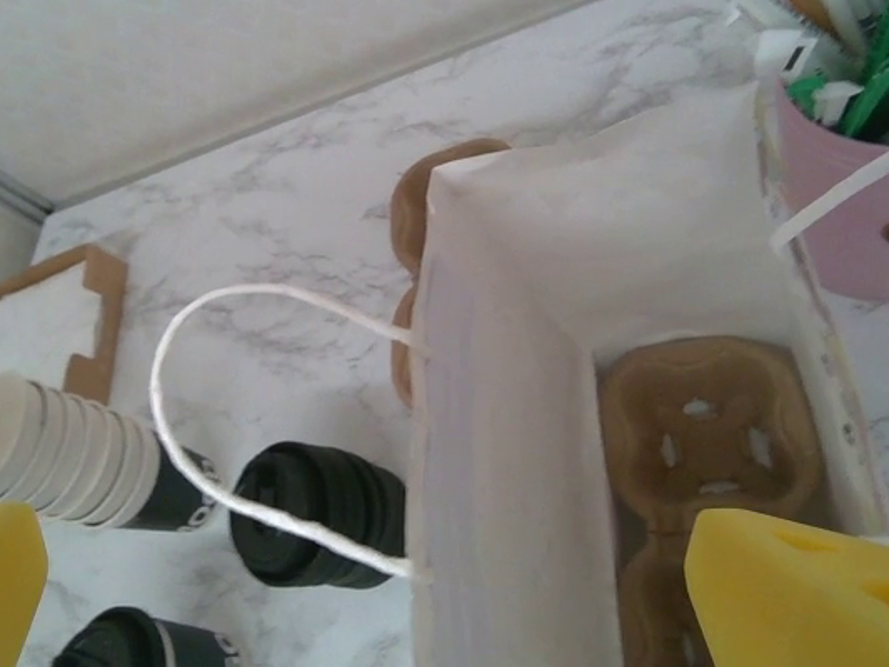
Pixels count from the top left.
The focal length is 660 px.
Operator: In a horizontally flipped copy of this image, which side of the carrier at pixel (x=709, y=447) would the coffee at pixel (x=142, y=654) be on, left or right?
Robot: Right
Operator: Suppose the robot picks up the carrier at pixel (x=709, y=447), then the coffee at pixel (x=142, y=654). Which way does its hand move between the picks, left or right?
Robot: Left
